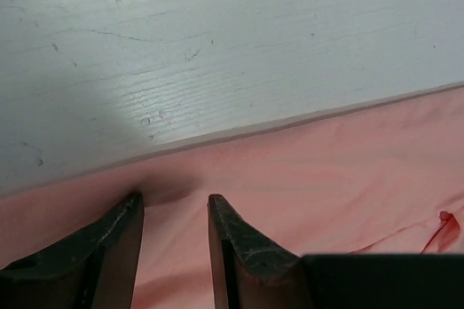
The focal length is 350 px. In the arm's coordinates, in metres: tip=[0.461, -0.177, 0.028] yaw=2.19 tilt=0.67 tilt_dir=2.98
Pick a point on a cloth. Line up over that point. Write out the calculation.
Cloth: pixel (381, 178)
Where the gripper would land: (167, 195)
Gap right in the picture: about 0.156 m
Gap up in the picture: about -0.030 m (measured in the arm's xy plane; from this camera angle, the point appears above the landing spot)
Picture right, in the arm's axes = (cos(yaw), sin(yaw)) = (cos(2.19), sin(2.19)) = (-0.580, 0.814)
Picture up, in the arm's axes = (-sin(yaw), cos(yaw)) = (-0.814, -0.580)
Move = gap right * picture right + gap up * picture up = 0.156 * (-0.580, 0.814) + (-0.030) * (-0.814, -0.580) = (-0.066, 0.144) m
Target = tip + move = (0.461, -0.177) + (-0.066, 0.144) = (0.395, -0.033) m
Distance to move = sqrt((-0.066)^2 + 0.144^2) = 0.158 m
Already lined up (within 0.02 m)? 0.158 >= 0.02, so no
